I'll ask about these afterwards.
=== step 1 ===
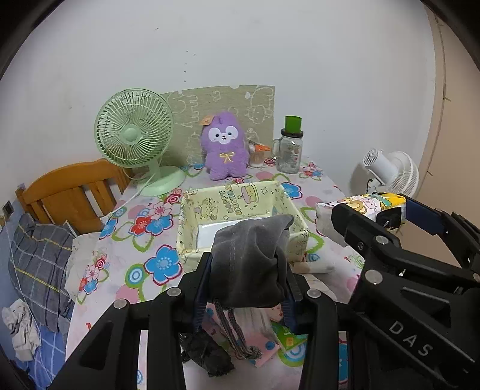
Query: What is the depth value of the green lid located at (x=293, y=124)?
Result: About 50.2 cm.
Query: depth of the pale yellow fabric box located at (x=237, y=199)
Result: About 37.8 cm.
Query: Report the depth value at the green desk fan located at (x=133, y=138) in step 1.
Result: About 36.1 cm.
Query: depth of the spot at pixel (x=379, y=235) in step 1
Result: About 7.4 cm.
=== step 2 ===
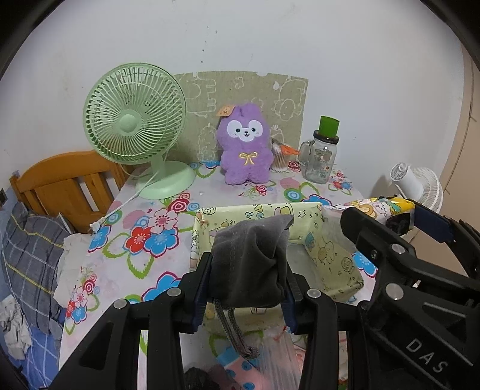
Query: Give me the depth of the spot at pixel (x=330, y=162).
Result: About 44.9 cm.
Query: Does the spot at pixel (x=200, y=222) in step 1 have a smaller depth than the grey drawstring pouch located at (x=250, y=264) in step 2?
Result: Nope.
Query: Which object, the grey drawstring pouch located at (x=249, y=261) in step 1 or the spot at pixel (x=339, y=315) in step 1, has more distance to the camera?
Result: The grey drawstring pouch located at (x=249, y=261) in step 1.
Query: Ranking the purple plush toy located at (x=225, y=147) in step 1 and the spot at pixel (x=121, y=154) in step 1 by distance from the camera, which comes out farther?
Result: The purple plush toy located at (x=225, y=147) in step 1.
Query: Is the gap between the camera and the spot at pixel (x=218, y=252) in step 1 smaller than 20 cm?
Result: Yep.
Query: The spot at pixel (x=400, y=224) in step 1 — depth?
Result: About 11.0 cm.
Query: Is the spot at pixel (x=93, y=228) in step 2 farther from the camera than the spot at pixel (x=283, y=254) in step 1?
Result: Yep.
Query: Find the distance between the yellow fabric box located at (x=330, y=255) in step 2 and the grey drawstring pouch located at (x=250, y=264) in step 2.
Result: About 20.1 cm.
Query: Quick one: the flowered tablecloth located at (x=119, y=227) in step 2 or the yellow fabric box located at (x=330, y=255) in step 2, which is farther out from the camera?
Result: The flowered tablecloth.
